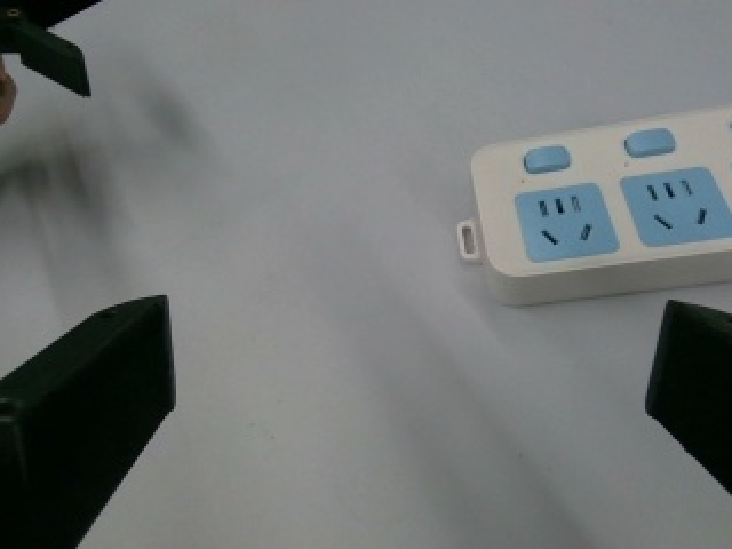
[request] Quick one: depth of the surface at (371, 323)? [metres] Answer in JSON.
[reply] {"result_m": 0.229}
[request] Not the pixel distance, the real one: how far is the surface at (177, 472) from the surface at (595, 193)? [metres] Answer in JSON.
[reply] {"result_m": 0.213}
[request] The surface at (371, 273) to the power strip near (675, 207), how far? [metres] Answer in JSON.
[reply] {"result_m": 0.129}
[request] depth from camera for the surface at (595, 193)
[metres] Answer in JSON.
[reply] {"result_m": 0.203}
[request] what is distance of the power strip near (675, 207) to the camera
[metres] Answer in JSON.
[reply] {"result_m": 0.193}
